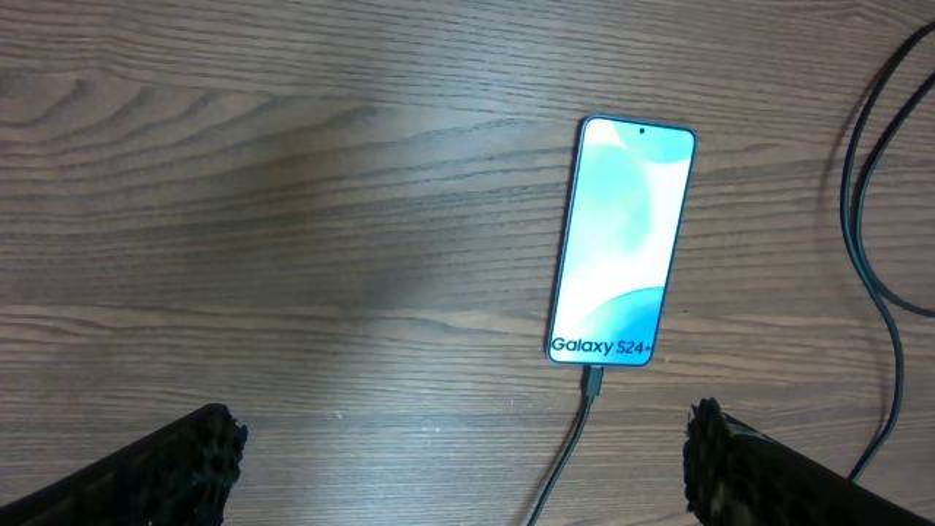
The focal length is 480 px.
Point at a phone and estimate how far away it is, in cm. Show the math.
Location: (628, 192)
Endpoints: (600, 364), (640, 123)
Size in pixels = √((640 − 600)² + (364 − 123)²) = 244 px
Real size ≈ 15.6 cm
Distance from the camera = focal length × real size ÷ size in pixels = 480 × 15.6 ÷ 244 = 30.7 cm
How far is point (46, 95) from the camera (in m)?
0.242
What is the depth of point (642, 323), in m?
0.315
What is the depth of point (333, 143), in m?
0.268
